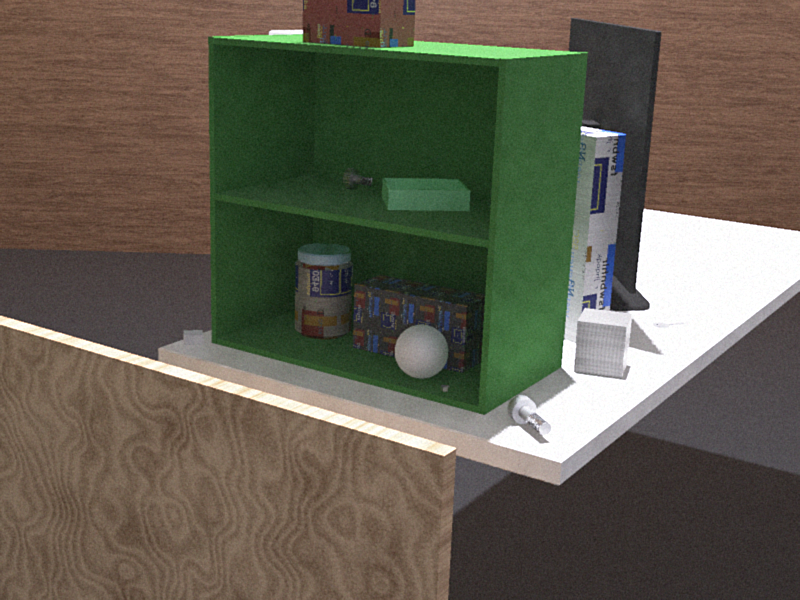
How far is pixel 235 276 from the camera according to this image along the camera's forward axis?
4.939 ft

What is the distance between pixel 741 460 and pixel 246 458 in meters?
2.125

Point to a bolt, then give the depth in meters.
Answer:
(356, 180), 1.491 meters

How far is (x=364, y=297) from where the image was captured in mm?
1449

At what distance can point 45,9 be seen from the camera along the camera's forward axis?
451.1 centimetres

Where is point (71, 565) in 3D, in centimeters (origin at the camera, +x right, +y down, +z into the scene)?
(-36.9, 29.8, 123.4)

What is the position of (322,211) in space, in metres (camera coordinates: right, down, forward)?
(-0.095, -0.109, 1.352)

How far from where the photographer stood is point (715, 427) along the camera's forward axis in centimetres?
309.3

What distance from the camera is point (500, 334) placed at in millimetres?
1281

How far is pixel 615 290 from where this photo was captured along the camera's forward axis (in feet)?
5.923

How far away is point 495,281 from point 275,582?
16.35 inches

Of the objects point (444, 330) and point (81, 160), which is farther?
point (81, 160)

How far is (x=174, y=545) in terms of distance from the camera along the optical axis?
3.707ft

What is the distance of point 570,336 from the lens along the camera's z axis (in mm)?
1565

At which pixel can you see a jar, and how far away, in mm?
[323, 291], 1482 mm

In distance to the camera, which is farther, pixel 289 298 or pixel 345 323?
pixel 289 298

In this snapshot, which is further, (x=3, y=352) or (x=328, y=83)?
(x=328, y=83)

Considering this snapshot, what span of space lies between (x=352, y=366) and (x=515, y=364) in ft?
0.701

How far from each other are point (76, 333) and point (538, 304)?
2.651m
